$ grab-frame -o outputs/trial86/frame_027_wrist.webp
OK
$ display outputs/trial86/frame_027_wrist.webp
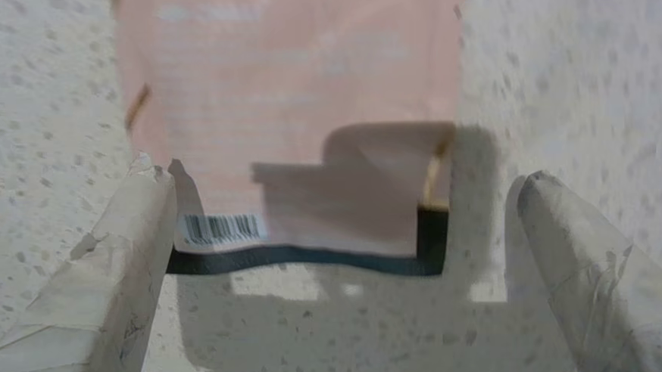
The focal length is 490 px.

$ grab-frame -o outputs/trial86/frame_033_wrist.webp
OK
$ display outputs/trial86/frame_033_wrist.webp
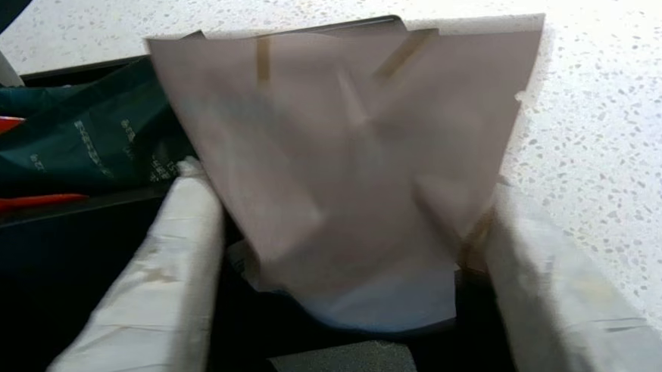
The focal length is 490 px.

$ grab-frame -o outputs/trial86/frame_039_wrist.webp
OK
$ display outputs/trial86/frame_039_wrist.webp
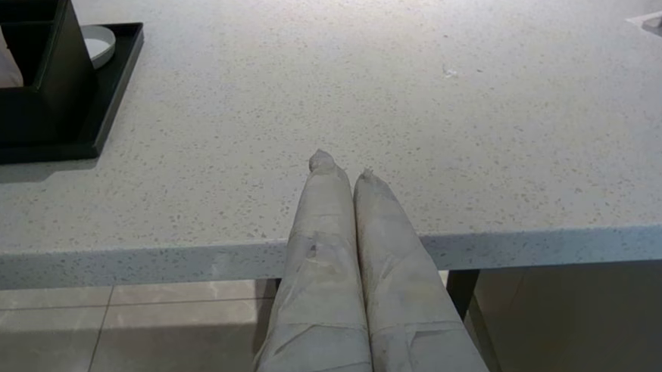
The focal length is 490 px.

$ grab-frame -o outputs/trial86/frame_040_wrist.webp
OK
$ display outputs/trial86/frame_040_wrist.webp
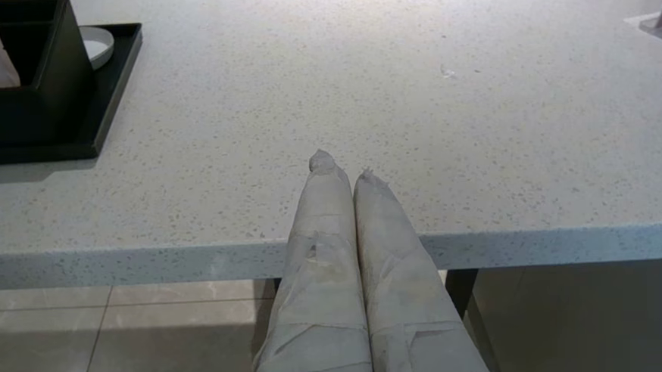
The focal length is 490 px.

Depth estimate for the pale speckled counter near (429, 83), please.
462 mm
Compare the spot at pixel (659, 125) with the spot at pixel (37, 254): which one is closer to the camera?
the spot at pixel (37, 254)
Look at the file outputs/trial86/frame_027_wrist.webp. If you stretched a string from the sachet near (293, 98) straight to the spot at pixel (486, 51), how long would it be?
48 mm
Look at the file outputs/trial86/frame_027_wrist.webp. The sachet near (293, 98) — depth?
125 mm
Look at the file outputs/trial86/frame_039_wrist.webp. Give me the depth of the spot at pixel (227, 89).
439 mm
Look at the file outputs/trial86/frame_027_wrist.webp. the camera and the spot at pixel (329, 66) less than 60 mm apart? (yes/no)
no
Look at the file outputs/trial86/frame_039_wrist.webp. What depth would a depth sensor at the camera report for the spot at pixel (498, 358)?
1069 mm
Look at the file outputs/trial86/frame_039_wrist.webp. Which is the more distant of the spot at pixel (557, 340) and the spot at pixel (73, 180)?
the spot at pixel (557, 340)
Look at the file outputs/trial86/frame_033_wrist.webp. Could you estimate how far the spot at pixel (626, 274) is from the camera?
192 mm
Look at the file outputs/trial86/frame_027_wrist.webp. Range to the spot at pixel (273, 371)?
155 mm
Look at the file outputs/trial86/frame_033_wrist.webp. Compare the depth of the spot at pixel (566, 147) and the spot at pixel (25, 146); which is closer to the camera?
the spot at pixel (25, 146)
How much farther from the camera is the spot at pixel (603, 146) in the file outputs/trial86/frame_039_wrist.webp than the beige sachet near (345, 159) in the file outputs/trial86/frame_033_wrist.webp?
304 mm
